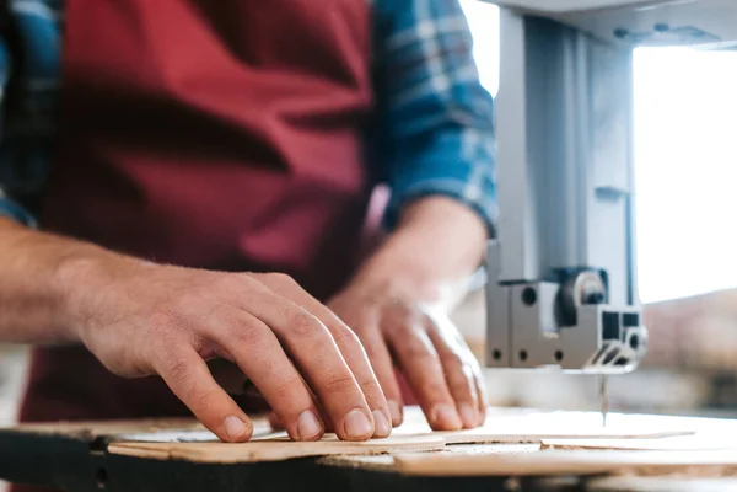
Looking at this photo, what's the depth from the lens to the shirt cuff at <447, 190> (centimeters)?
It's about 130.9 centimeters away.

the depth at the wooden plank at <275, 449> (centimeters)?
78.9 centimeters or so.

